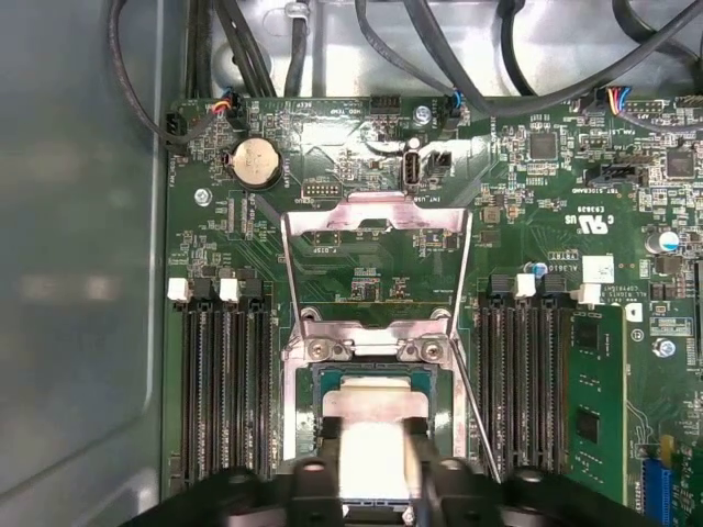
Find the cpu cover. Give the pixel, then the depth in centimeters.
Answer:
(374,214), 17.6 centimeters

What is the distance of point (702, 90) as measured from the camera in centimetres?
18.8

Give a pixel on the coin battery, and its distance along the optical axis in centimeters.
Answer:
(255, 164), 18.2 centimeters

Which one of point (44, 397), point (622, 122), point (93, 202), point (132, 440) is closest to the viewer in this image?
point (44, 397)

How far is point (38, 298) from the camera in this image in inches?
4.59

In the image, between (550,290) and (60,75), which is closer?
(60,75)

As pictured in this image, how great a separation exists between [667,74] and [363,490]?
224mm

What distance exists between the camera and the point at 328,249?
18.6 centimetres

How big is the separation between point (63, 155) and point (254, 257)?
0.080m

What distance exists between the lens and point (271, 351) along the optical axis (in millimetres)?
183

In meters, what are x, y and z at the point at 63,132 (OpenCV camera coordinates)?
(-0.083, -0.039, 0.125)

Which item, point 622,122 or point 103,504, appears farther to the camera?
point 622,122

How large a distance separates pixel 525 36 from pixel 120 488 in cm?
25.6

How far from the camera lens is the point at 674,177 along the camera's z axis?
0.601 feet

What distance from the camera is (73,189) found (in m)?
0.130

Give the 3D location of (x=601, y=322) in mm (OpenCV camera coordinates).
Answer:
(91, 19, 156)

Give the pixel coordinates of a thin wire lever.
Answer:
(478,422)

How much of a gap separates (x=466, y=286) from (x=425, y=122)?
7.2 centimetres

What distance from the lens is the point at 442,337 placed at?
174mm

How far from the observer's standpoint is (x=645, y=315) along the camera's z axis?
7.12 inches
